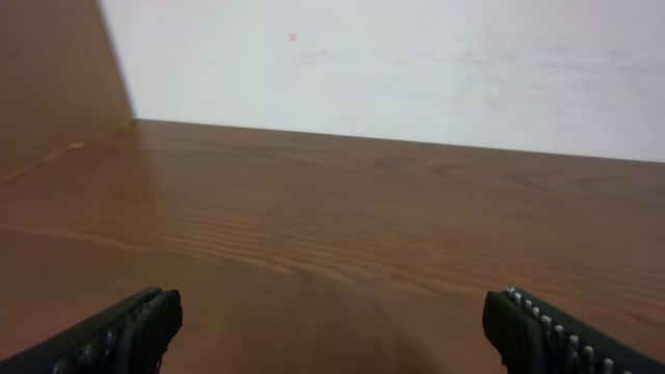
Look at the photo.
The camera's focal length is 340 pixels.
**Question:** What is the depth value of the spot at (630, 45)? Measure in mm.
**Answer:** 477 millimetres.

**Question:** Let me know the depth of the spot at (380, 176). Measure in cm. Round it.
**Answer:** 50 centimetres.

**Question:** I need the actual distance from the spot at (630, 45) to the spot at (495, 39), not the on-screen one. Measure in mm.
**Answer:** 183 millimetres.

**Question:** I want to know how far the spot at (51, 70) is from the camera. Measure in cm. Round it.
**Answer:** 52 centimetres.

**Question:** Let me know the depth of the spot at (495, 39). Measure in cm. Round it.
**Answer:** 51 centimetres.

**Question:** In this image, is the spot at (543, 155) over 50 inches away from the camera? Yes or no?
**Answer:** No.

